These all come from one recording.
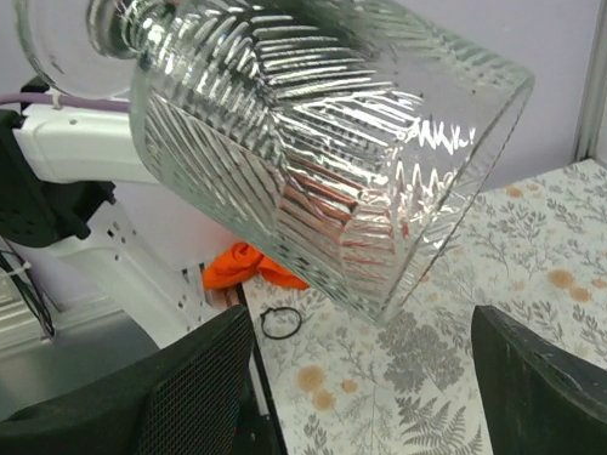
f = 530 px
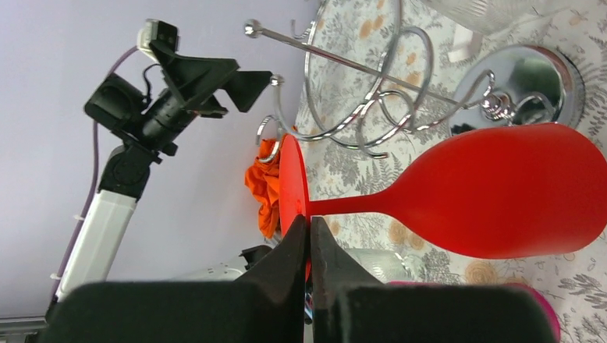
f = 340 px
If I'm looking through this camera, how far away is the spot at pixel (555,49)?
13.6 in
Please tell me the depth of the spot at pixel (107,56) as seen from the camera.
29.6 in
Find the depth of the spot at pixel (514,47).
14.4 in
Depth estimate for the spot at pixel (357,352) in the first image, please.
28.6 in
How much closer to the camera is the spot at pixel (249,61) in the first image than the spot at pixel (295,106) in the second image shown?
33.1 in
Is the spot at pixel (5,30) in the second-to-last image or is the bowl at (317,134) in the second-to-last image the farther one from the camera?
the spot at pixel (5,30) in the second-to-last image
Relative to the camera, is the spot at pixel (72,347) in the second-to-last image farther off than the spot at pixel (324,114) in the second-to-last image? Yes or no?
yes
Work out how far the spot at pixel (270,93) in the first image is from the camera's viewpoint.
4.2 in
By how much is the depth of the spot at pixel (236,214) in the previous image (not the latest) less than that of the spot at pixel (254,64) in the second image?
30.0 in
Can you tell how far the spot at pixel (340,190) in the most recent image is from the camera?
26.2 in
